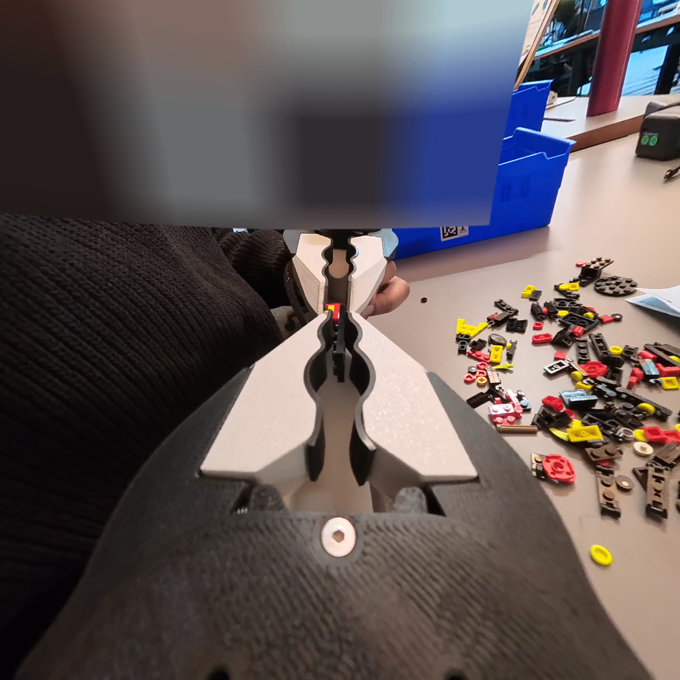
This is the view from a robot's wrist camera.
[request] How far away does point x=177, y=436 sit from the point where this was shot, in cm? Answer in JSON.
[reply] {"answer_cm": 7.2}
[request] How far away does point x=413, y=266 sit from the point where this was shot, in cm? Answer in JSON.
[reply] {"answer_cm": 45.0}
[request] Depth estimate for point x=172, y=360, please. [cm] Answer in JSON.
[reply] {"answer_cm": 19.2}
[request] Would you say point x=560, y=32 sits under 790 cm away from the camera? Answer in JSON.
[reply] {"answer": true}
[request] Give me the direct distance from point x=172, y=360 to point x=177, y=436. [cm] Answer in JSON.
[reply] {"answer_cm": 14.0}
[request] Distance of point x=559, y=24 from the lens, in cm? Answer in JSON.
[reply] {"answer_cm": 332.6}
